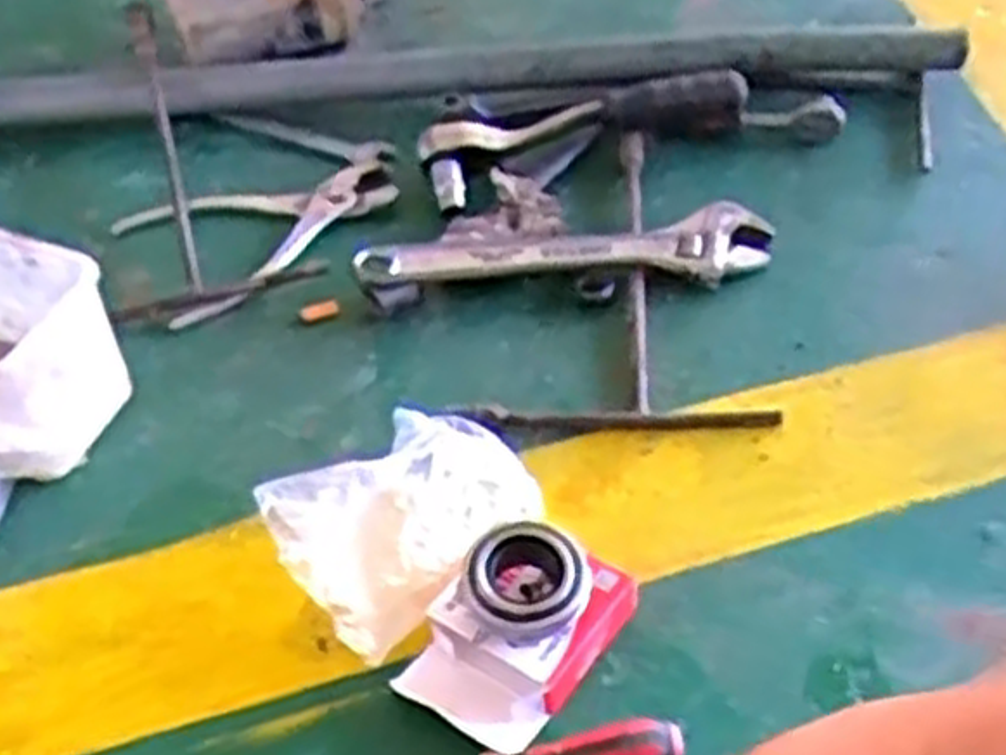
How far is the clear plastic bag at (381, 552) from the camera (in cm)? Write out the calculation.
Edges: (303, 591), (484, 426)
Actual span parallel to the image plane ≈ 14.2 cm
Span in the image = √((484 - 303)² + (591 - 426)²) = 245 px
Focal length ≈ 1250 px
Distance = focal length × actual span / span in the image = 1250 × 14.2 / 245 = 72.4 cm
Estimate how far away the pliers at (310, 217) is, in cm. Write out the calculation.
Edges: (112, 233), (398, 192)
Actual span parallel to the image plane ≈ 20.2 cm
Span in the image = √((398 - 112)² + (233 - 192)²) = 289 px
Distance = focal length × actual span / span in the image = 1250 × 20.2 / 289 = 87.4 cm
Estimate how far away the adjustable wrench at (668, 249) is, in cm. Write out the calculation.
Edges: (362, 284), (773, 231)
Actual span parallel to the image plane ≈ 28.8 cm
Span in the image = √((773 - 362)² + (284 - 231)²) = 414 px
Distance = focal length × actual span / span in the image = 1250 × 28.8 / 414 = 87.0 cm
